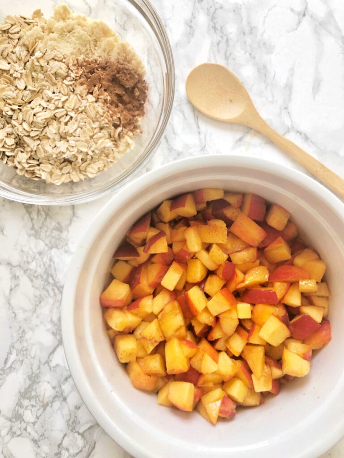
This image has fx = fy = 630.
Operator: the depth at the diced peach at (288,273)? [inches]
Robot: 19.9
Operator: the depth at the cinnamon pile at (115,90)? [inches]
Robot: 21.0
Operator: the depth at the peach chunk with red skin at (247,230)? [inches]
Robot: 20.0
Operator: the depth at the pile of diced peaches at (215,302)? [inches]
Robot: 19.5
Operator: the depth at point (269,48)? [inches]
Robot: 21.9
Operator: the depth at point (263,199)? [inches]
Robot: 19.9
